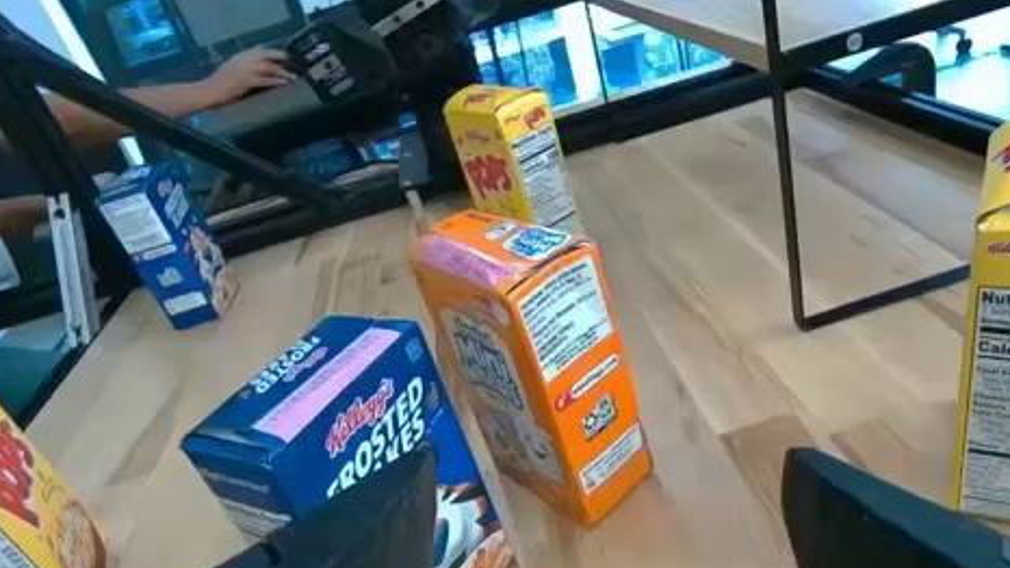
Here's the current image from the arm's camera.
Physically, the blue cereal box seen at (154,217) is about 13 centimeters in length.
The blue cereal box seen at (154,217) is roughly 7 centimeters across.
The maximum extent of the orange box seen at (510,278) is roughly 14 centimeters.
